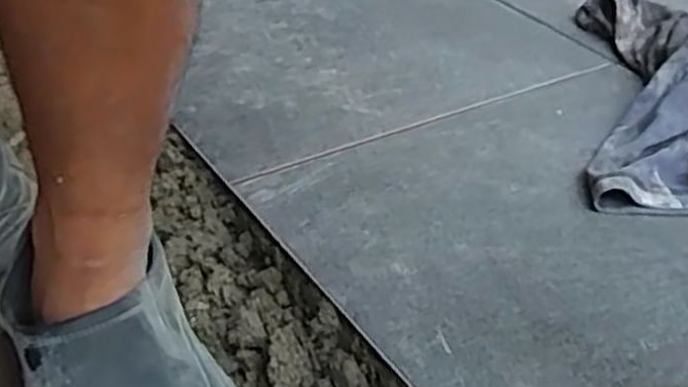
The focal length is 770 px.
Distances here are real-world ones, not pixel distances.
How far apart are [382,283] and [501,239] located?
0.09m

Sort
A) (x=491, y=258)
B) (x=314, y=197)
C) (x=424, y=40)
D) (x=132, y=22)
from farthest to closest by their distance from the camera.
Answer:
1. (x=424, y=40)
2. (x=314, y=197)
3. (x=491, y=258)
4. (x=132, y=22)

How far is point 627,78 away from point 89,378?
1.789 feet

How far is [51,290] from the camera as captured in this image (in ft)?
1.39

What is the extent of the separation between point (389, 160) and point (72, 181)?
0.25 metres

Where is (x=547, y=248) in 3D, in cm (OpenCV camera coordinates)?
(13.8, 3.7, 50.4)

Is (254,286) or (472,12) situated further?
(472,12)

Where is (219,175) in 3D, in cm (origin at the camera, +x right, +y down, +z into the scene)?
(-8.8, -1.1, 58.3)

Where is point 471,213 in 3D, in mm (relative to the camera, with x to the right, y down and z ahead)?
(91, 15, 534)

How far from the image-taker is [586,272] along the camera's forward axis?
18.92 inches

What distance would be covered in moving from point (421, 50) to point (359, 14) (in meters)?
0.10

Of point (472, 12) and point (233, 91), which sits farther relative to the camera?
point (472, 12)

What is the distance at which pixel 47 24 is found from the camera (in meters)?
0.35

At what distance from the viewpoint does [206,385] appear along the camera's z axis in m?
0.42

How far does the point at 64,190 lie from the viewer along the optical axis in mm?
406

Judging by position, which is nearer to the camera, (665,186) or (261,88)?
(665,186)

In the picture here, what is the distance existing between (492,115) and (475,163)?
0.238ft

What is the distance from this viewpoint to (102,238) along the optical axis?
0.41 metres

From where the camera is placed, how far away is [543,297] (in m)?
0.46

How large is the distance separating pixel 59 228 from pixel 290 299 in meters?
0.16

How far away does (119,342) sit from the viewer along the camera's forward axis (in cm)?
40.8

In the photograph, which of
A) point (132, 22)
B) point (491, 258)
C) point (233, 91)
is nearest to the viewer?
point (132, 22)

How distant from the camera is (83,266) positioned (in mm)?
414
